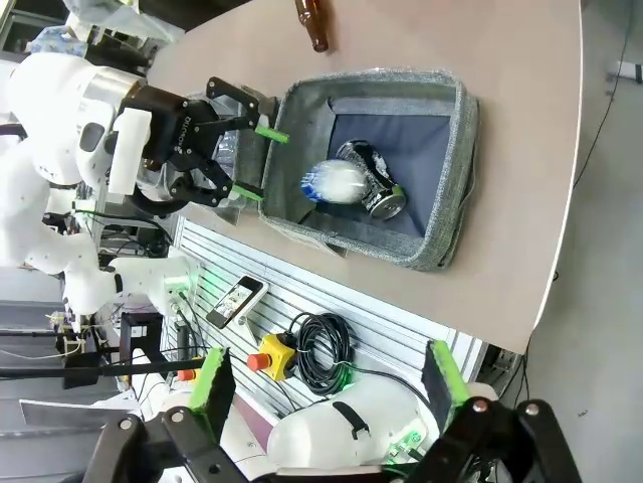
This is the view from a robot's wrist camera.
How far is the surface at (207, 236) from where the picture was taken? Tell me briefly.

That's 105.4 cm.

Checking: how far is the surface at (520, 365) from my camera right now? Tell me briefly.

About 109.3 cm from the camera.

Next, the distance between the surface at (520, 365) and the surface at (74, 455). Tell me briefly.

Straight line: 395.4 cm.

